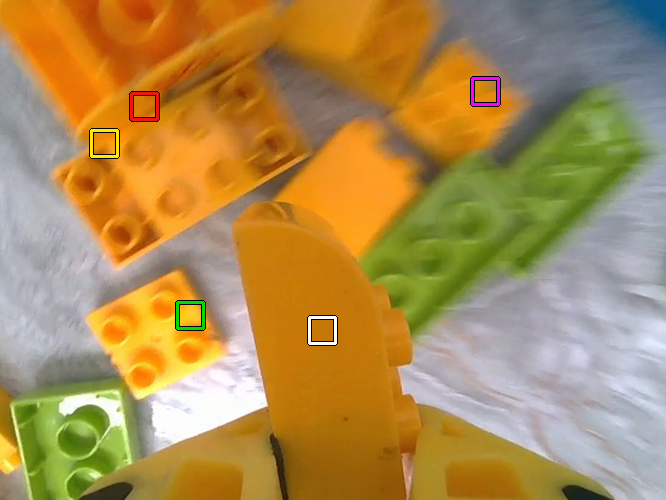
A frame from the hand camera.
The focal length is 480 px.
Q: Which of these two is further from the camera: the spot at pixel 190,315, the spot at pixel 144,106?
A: The spot at pixel 190,315
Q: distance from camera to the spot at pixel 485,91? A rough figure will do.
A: 152 millimeters
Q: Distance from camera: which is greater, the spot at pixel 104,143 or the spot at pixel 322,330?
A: The spot at pixel 104,143
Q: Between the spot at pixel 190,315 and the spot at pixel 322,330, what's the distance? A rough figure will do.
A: 89 millimeters
